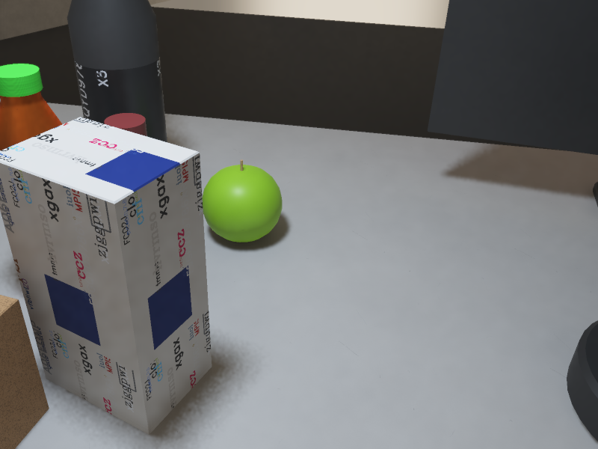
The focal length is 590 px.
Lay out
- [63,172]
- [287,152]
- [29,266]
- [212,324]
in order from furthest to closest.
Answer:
[287,152] → [212,324] → [29,266] → [63,172]

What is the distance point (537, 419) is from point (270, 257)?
0.257 m

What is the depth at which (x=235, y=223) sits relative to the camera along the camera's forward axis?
1.715ft

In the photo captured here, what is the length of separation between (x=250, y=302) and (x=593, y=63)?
15.05 inches

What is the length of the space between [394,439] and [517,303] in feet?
0.616

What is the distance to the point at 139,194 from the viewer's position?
297 millimetres

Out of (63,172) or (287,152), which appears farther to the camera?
(287,152)

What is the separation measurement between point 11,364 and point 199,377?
4.85 inches

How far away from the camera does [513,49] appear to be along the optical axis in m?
0.555

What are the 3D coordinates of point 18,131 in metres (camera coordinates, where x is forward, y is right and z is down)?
(0.399, -0.190, -0.063)

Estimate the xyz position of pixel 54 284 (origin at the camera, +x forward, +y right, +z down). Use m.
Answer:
(0.345, -0.144, 0.035)

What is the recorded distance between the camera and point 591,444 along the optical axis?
0.381 metres

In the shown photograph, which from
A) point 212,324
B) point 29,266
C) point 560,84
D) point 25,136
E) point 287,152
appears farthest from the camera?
point 287,152

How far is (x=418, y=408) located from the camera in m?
0.401

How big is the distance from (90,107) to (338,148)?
320 millimetres

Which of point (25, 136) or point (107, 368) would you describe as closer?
point (107, 368)

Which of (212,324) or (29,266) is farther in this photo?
(212,324)

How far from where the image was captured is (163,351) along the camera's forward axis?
360mm

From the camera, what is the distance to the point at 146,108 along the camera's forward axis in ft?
1.781

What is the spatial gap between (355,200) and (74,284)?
0.361 m

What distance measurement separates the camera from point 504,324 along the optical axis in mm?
477

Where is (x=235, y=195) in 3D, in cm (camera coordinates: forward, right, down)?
(51.8, -5.6, -2.5)

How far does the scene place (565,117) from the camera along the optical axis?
1.886 feet
